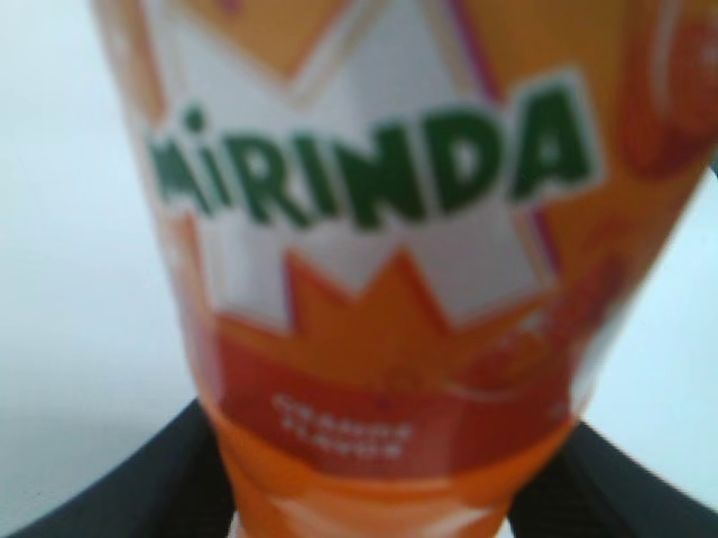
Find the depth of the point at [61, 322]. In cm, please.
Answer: About 19.4 centimeters.
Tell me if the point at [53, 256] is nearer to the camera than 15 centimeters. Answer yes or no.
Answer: No.
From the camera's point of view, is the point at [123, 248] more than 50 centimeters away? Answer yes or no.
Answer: No.
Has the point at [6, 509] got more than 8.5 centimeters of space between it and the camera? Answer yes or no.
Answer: Yes.
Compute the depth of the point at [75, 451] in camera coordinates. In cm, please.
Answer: About 16.0 centimeters.
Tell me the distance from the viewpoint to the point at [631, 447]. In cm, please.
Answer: About 16.7 centimeters.
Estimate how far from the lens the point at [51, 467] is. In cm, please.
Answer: About 15.6 centimeters.
